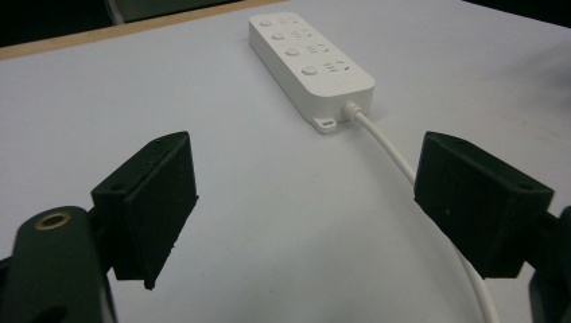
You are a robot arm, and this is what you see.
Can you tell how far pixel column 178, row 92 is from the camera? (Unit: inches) About 12.1 inches
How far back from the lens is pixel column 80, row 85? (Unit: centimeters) About 31.7 centimeters
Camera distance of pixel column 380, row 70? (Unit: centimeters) About 34.9 centimeters
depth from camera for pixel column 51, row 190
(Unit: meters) About 0.212 meters
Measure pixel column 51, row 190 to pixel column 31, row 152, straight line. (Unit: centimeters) About 5.6 centimeters
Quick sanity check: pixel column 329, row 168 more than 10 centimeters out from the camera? Yes
